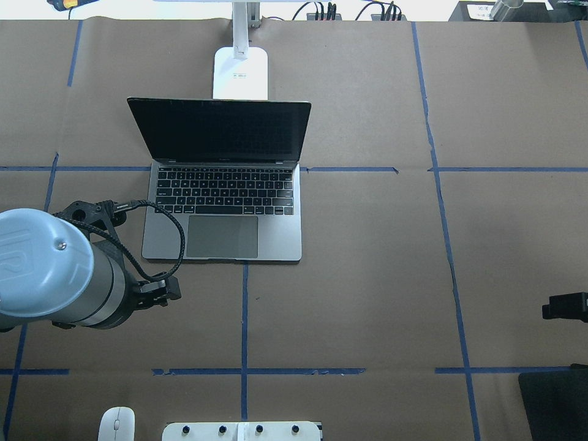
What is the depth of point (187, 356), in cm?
76.5
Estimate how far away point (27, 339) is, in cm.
76.9
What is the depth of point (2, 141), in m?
0.921
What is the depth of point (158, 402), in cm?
73.7
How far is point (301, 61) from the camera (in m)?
0.997
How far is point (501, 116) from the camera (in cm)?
94.6
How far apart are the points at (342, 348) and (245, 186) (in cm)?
36.1
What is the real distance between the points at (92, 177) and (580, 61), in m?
1.140
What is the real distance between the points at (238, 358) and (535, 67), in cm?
93.3
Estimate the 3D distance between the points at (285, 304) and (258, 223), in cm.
16.6
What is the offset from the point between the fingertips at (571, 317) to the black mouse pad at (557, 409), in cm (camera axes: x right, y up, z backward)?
3.0, -17.5, -7.5
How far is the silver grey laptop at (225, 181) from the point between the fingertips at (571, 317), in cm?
63.5
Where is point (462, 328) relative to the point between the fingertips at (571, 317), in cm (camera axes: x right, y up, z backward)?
-10.9, -4.9, -12.5
